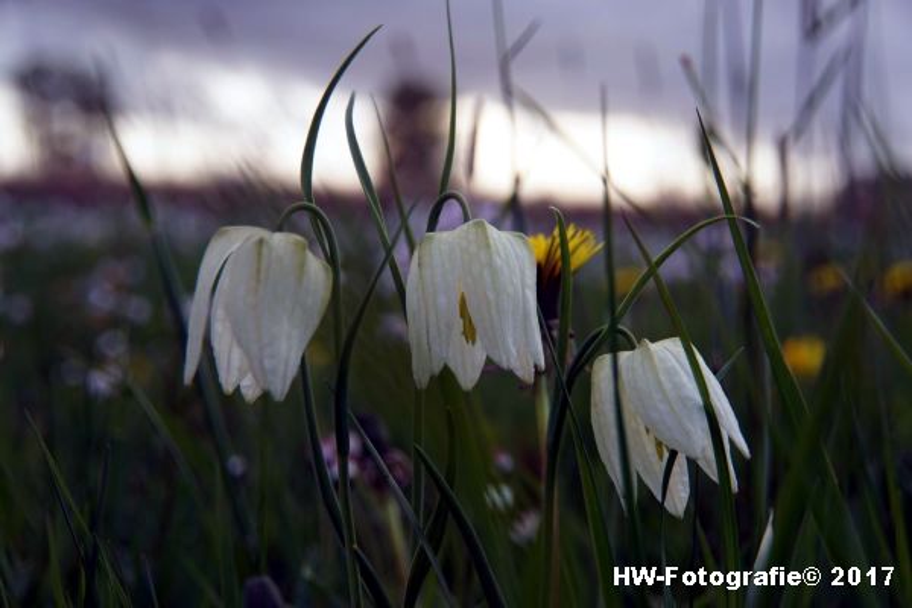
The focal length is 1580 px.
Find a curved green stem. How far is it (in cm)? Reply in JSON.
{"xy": [339, 427], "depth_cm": 32.4}
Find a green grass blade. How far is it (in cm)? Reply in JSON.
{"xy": [180, 321], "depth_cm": 42.3}
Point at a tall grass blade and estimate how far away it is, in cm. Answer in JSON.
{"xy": [710, 421], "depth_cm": 32.7}
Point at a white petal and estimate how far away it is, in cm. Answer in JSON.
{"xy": [275, 304], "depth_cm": 33.6}
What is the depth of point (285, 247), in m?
0.339
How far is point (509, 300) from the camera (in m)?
0.344
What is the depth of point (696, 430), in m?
0.341
